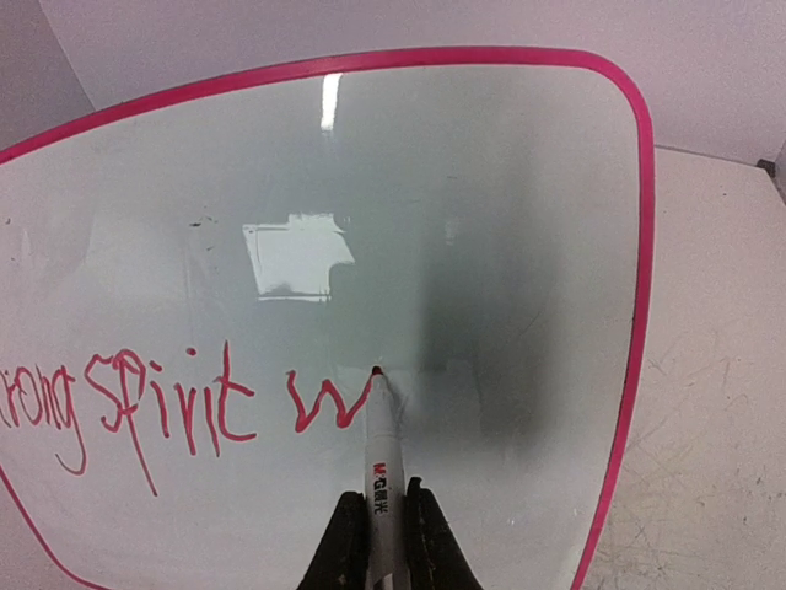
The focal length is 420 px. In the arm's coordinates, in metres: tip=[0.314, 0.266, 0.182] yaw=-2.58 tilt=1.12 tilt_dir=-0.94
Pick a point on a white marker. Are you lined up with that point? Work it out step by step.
White marker: at (388, 574)
Where the gripper would land if lowered vertically: (431, 547)
Gap right in the image ≈ 0.002 m
Gap up in the image ≈ -0.017 m
Image right, in the arm's axes = (cos(yaw), sin(yaw)) = (cos(-2.58), sin(-2.58)) = (-0.846, -0.533)
Image up, in the arm's axes = (-sin(yaw), cos(yaw)) = (0.533, -0.846)
Move = gap right * image right + gap up * image up = 0.002 * (-0.846, -0.533) + (-0.017) * (0.533, -0.846) = (-0.011, 0.013) m
Target = tip + move = (0.314, 0.266) + (-0.011, 0.013) = (0.303, 0.279) m
Distance to move = sqrt((-0.011)^2 + 0.013^2) = 0.017 m
Lined up (within 0.02 m)? 0.017 < 0.02, so yes
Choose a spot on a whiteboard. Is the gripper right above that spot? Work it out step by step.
Whiteboard: at (233, 242)
Where the gripper would land if lowered vertically: (431, 547)
Gap right in the image ≈ -0.051 m
Gap up in the image ≈ 0.079 m
Image right, in the arm's axes = (cos(yaw), sin(yaw)) = (cos(-2.58), sin(-2.58)) = (-0.846, -0.533)
Image up, in the arm's axes = (-sin(yaw), cos(yaw)) = (0.533, -0.846)
Move = gap right * image right + gap up * image up = -0.051 * (-0.846, -0.533) + 0.079 * (0.533, -0.846) = (0.085, -0.040) m
Target = tip + move = (0.314, 0.266) + (0.085, -0.040) = (0.399, 0.226) m
Distance to move = sqrt(0.085^2 + (-0.040)^2) = 0.094 m
Lined up (within 0.02 m)? 0.094 >= 0.02, so no
